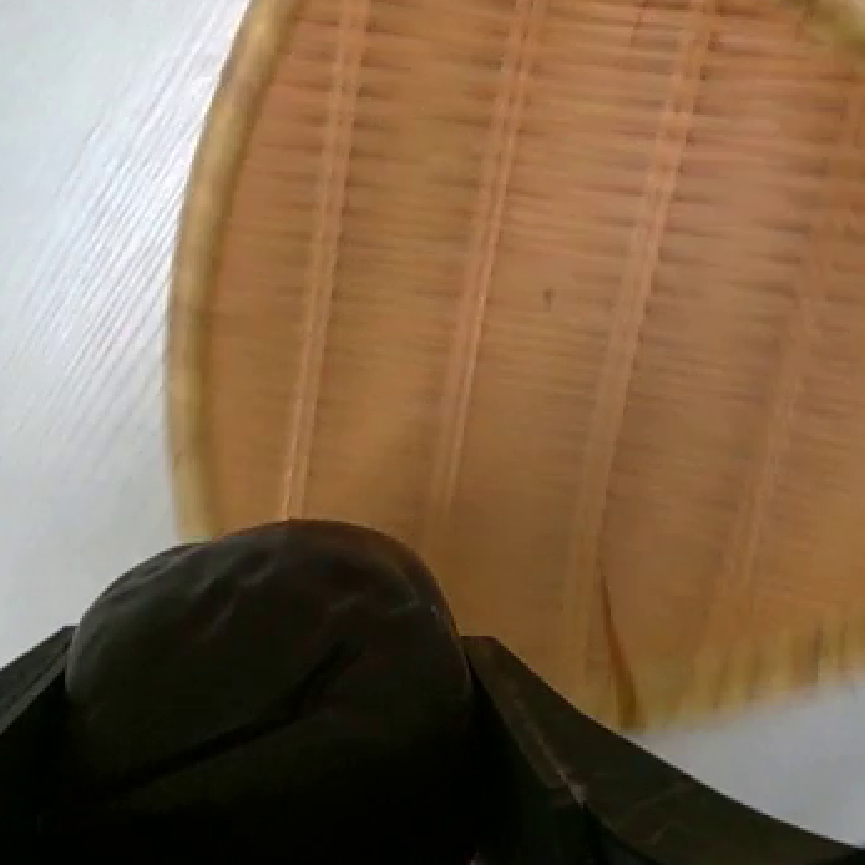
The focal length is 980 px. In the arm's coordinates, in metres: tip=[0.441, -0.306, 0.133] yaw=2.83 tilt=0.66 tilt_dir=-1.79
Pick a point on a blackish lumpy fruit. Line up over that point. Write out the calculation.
Blackish lumpy fruit: at (258, 736)
Where the gripper would land: (277, 655)
Offset right in the picture ≈ 0.002 m
Offset up in the picture ≈ 0.005 m, ignoring height (the point only appears below the landing spot because of the viewpoint)
Picture right, in the arm's axes = (cos(yaw), sin(yaw)) = (cos(2.83), sin(2.83)) = (-0.952, 0.307)
Picture up, in the arm's axes = (-sin(yaw), cos(yaw)) = (-0.307, -0.952)
Move = offset right * picture right + offset up * picture up = 0.002 * (-0.952, 0.307) + 0.005 * (-0.307, -0.952) = (-0.003, -0.004) m
Target = tip + move = (0.441, -0.306) + (-0.003, -0.004) = (0.438, -0.310) m
Distance to move = sqrt((-0.003)^2 + (-0.004)^2) = 0.005 m
Lined up before the move (within 0.02 m)? 0.005 < 0.02, so yes
